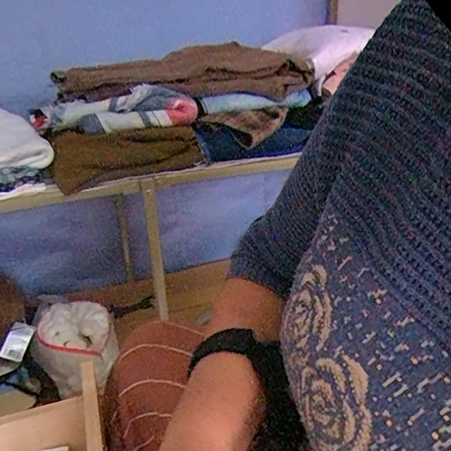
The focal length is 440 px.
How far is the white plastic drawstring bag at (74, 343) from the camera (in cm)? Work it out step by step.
Edge pixels: (65, 301), (65, 399)
Real size ≈ 21.5 cm
Size in pixels = 399 - 301 = 98 px
Distance = focal length * real size / size in pixels = 440 * 21.5 / 98 = 96.5 cm
